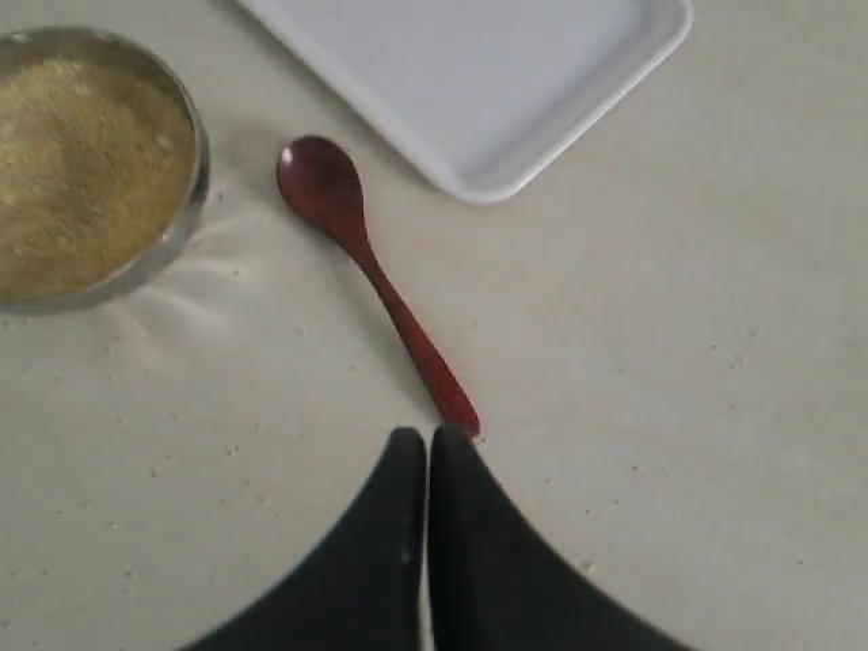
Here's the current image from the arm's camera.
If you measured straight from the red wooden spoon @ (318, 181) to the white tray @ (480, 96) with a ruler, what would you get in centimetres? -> 10.7
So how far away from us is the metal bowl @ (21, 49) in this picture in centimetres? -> 31.7
